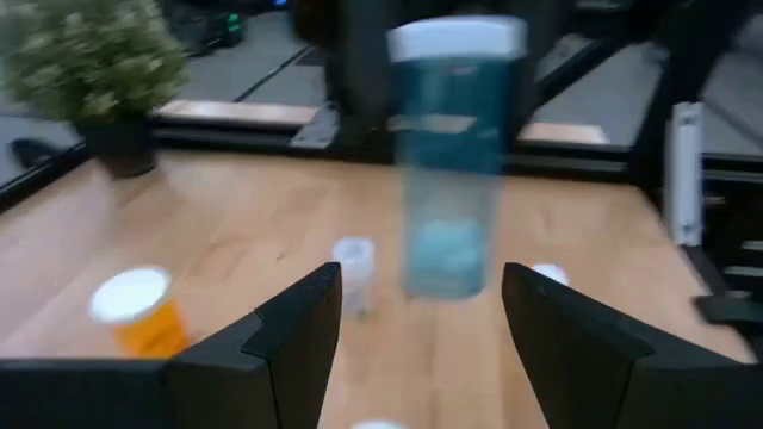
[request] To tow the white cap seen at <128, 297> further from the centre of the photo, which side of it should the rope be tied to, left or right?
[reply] left
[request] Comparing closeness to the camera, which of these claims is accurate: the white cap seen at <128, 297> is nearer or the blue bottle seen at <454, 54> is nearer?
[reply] the blue bottle is nearer
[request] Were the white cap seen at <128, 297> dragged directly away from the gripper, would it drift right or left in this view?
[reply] left
